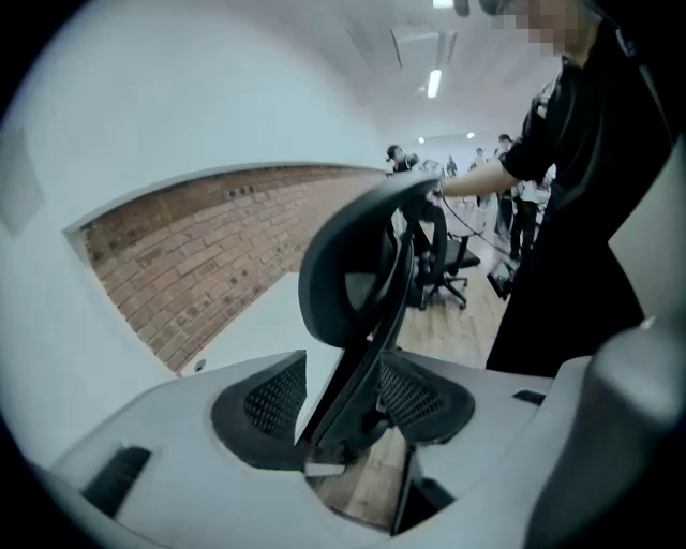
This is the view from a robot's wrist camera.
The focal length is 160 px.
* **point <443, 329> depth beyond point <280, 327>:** 54.9 cm
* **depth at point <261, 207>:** 90.1 cm
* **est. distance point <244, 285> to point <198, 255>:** 29.0 cm
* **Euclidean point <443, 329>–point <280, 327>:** 123.3 cm
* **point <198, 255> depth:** 59.2 cm
